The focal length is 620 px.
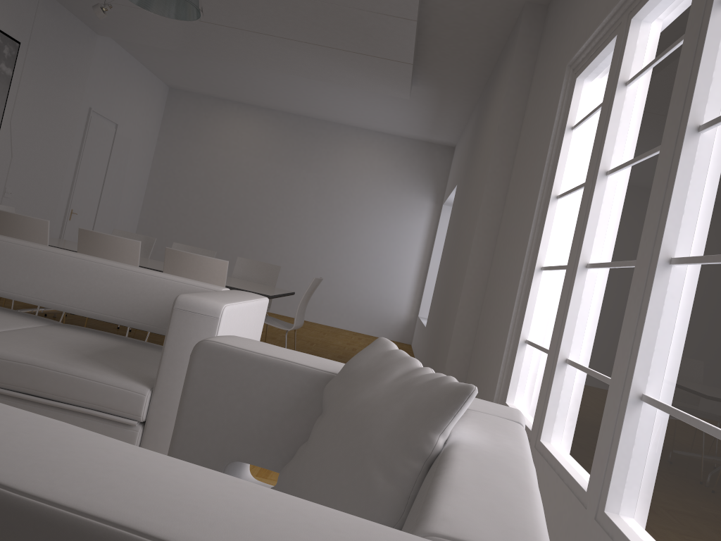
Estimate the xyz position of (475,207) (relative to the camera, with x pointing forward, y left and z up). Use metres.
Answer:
(5.41, -1.00, 0.43)

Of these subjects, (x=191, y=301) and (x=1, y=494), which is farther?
(x=191, y=301)

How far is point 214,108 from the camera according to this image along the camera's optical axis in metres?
11.1

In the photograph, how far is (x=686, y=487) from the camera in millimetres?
1508

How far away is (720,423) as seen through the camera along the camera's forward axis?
1.42 m

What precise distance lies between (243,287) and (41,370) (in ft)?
9.59

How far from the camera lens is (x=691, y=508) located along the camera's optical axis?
147cm

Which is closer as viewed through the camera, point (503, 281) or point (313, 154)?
point (503, 281)

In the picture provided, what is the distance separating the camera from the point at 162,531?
0.49 meters

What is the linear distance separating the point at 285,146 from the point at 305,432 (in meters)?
9.95

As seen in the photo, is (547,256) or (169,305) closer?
(169,305)

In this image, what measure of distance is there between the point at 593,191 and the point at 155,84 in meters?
9.46

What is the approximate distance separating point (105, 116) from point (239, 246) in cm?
307

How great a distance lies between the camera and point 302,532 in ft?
1.77

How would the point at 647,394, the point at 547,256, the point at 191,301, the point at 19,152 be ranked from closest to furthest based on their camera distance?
the point at 647,394 < the point at 191,301 < the point at 547,256 < the point at 19,152

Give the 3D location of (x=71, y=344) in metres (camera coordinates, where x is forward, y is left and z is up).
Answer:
(2.50, 1.16, -0.35)

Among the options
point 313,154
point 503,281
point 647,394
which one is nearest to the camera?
point 647,394

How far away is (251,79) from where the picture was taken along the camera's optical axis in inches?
370

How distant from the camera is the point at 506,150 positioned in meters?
5.06

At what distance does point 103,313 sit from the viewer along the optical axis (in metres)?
2.80

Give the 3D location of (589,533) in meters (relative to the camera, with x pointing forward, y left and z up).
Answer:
(1.90, -0.70, -0.84)

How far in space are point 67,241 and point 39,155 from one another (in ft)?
7.18

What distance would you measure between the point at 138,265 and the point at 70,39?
14.7ft
